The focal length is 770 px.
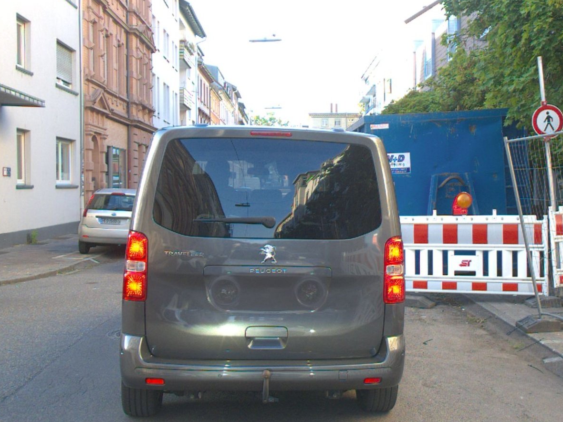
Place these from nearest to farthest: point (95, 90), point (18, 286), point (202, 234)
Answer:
point (202, 234) → point (18, 286) → point (95, 90)

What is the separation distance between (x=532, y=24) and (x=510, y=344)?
14.2ft

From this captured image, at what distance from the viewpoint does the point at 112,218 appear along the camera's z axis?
689 inches

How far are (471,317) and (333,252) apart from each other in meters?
5.12

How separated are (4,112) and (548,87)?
13.2m

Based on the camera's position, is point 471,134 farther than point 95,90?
No

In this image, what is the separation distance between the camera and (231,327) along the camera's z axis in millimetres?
4695

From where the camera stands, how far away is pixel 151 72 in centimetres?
3730

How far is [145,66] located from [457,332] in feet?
97.8

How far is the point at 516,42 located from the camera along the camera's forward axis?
34.6ft

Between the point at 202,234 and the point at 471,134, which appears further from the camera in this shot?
the point at 471,134

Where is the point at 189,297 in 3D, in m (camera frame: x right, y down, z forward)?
(-0.55, 0.50, 4.71)

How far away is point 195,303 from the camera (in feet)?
15.4

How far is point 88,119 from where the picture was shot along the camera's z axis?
86.8 ft

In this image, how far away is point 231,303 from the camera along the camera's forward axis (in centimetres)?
470

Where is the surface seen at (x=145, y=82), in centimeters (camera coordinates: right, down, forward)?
(-620, -564, 3573)

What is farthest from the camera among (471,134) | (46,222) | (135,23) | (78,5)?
(135,23)

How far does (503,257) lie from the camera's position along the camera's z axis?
11.7 m

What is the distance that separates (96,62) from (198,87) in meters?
33.7

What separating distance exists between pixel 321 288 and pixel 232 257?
578 mm

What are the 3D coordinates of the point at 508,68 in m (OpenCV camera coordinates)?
(3.36, -2.01, 11.15)

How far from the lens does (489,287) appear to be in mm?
9877

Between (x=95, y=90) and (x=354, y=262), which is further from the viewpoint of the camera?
(x=95, y=90)
